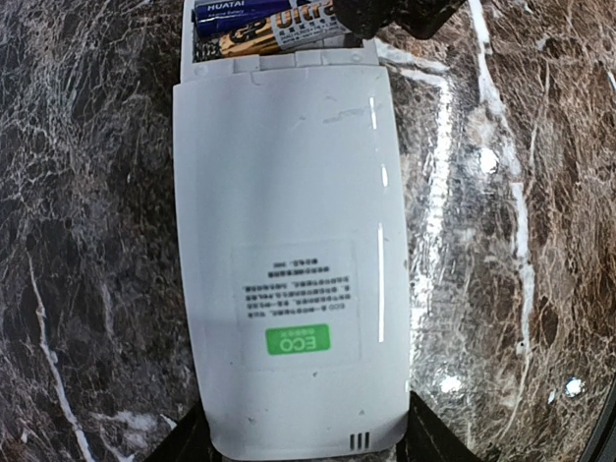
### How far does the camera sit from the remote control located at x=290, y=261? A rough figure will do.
75 millimeters

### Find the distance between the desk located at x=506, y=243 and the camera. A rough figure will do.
94 millimeters

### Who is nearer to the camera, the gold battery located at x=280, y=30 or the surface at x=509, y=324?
the gold battery located at x=280, y=30

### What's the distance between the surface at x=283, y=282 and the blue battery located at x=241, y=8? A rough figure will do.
72 millimeters

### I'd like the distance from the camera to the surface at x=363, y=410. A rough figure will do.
76 millimeters

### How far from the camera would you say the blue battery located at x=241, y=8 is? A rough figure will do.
76 millimeters

